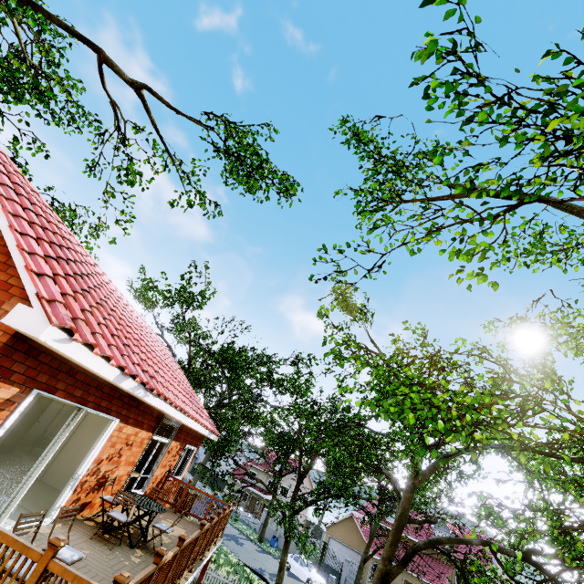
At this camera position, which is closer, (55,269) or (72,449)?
(55,269)

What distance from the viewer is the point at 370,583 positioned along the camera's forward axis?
30688 mm

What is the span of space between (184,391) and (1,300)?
873 centimetres

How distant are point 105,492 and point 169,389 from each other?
113 inches

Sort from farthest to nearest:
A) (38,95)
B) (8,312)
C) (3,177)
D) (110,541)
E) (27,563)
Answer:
(38,95) → (110,541) → (3,177) → (8,312) → (27,563)

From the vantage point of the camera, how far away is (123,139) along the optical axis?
10.7 m

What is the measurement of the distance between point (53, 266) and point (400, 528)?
539 inches

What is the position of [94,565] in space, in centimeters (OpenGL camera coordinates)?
(-355, -491, -525)

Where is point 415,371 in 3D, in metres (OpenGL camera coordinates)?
(4.08, -2.63, -9.62)

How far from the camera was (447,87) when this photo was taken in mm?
2631

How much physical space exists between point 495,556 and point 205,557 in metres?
8.56

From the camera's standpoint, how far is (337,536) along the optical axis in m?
34.4

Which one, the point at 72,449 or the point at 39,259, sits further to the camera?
the point at 72,449

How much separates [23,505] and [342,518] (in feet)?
126

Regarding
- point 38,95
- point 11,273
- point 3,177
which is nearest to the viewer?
point 11,273

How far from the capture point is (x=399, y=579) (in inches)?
1243

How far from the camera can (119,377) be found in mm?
5551

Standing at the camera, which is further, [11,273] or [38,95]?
[38,95]

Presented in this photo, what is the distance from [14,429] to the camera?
8750 mm

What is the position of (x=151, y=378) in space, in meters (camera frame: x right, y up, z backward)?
(-3.53, -2.16, -7.31)

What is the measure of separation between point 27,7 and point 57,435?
856cm

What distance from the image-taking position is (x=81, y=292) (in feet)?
18.3

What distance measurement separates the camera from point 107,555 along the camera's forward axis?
578 centimetres
